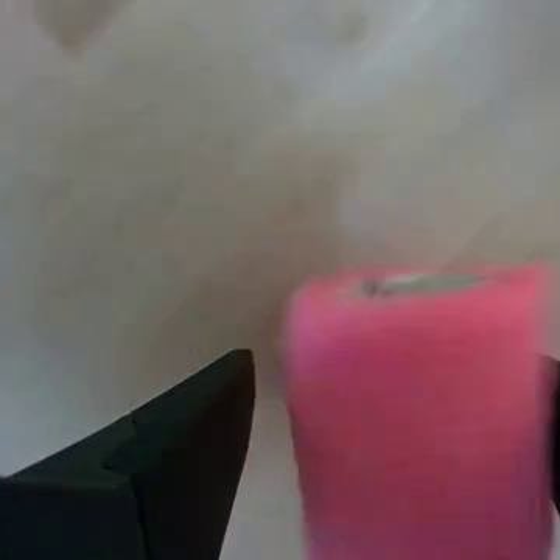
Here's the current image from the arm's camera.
fingertips to the red roll:
2.6 cm
